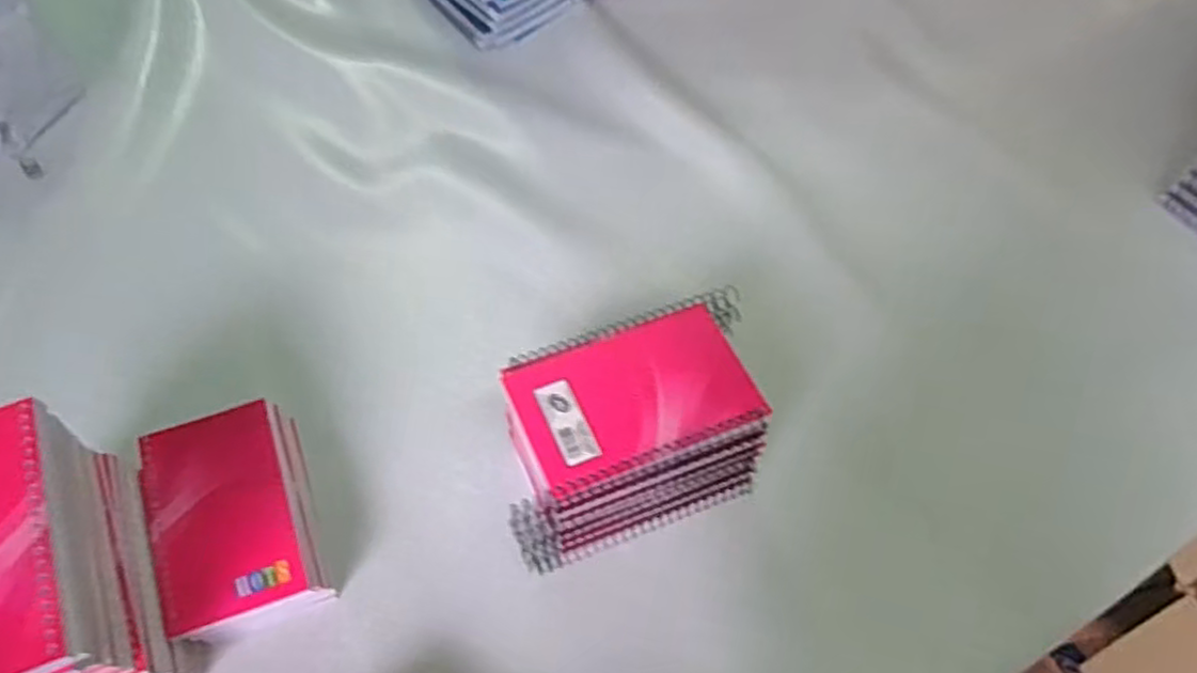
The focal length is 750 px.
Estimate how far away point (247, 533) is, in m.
0.432
